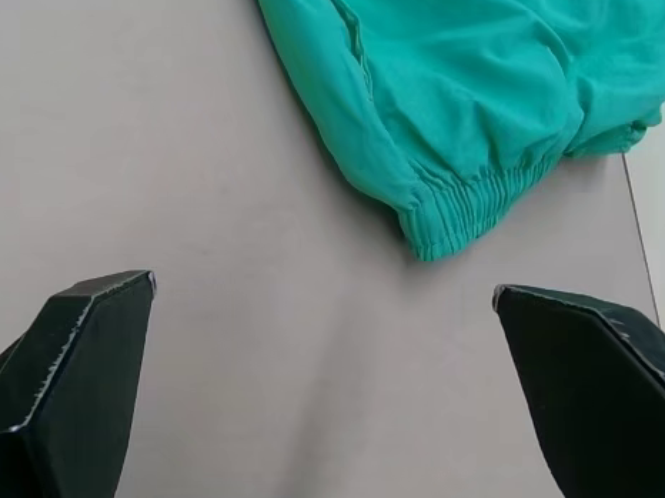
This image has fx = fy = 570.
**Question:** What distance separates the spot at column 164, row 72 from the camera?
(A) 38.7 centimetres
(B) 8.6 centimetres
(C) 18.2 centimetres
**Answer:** (C)

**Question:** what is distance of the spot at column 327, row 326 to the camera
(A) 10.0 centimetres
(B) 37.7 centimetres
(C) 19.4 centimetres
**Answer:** (C)

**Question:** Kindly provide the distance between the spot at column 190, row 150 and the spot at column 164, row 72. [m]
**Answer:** 0.027 metres

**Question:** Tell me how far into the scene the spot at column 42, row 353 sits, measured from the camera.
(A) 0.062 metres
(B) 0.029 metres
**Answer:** (A)

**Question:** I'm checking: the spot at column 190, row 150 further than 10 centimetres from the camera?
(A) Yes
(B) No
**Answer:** (A)

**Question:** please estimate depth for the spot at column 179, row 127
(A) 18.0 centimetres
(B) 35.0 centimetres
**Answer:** (A)

